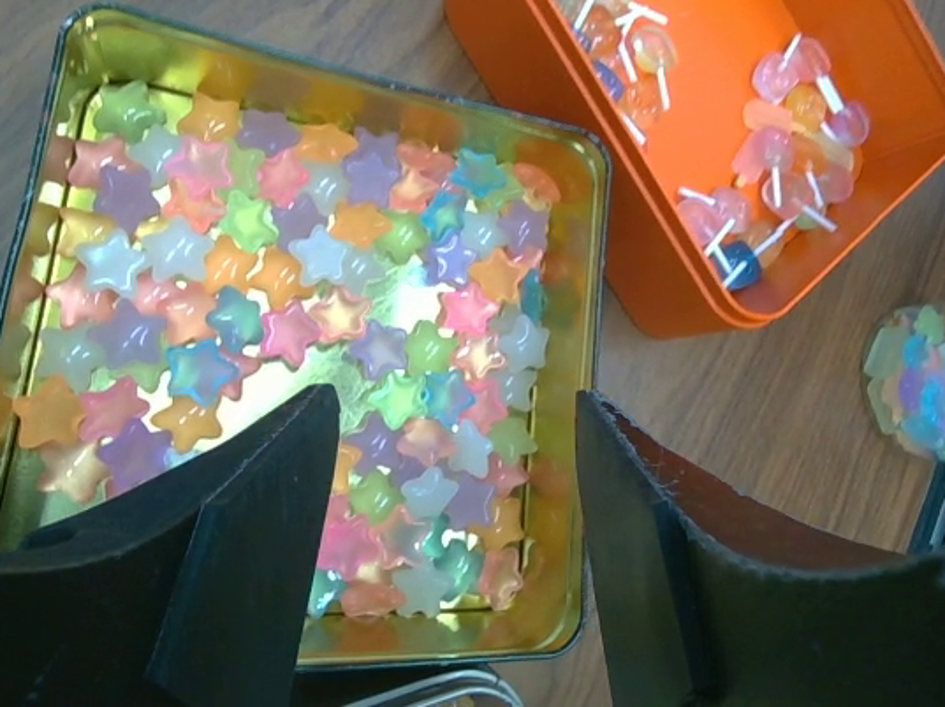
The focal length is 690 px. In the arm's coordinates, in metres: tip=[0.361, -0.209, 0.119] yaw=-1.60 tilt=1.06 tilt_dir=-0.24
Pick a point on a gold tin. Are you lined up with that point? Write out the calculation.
Gold tin: at (108, 46)
Where the gripper would land, going straight down: (368, 408)
Error right in the image ≈ -0.087 m
Error up in the image ≈ 0.107 m
Image right, in the arm's axes = (cos(yaw), sin(yaw)) = (cos(-1.60), sin(-1.60)) = (-0.029, -1.000)
Image up, in the arm's axes = (-sin(yaw), cos(yaw)) = (1.000, -0.029)
Move = error right × image right + error up × image up = -0.087 × (-0.029, -1.000) + 0.107 × (1.000, -0.029) = (0.110, 0.084) m
Goal = tip + move = (0.361, -0.209) + (0.110, 0.084) = (0.471, -0.125) m
Length of the move = √(0.110² + 0.084²) = 0.138 m
Lined up (within 0.02 m)? 0.138 ≥ 0.02, so no
